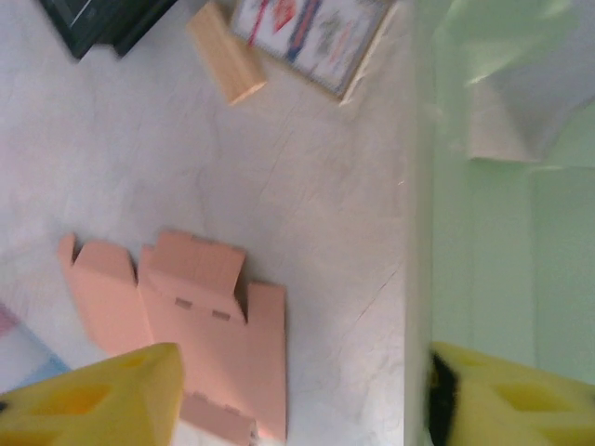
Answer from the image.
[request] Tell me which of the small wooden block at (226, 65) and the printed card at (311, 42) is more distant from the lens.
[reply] small wooden block
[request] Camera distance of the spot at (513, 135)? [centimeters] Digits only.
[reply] 20.5
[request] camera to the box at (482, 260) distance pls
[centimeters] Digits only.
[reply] 23.0
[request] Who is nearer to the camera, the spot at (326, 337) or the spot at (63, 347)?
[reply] spot at (326, 337)
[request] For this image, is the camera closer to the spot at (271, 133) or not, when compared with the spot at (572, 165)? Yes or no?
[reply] No
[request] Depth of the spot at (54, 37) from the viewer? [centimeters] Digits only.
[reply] 31.9
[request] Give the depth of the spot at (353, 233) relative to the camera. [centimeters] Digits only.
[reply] 27.4
